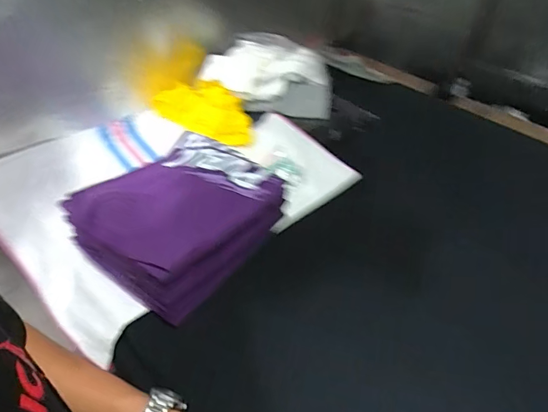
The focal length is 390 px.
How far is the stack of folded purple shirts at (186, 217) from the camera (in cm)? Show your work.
Opposite edges: (238, 152), (112, 278)
True size ≈ 34.6 cm
Apparent size = √((238 - 112)² + (278 - 152)²) = 178 px
Depth = focal length · true size / apparent size = 390 · 34.6 / 178 = 75.8 cm
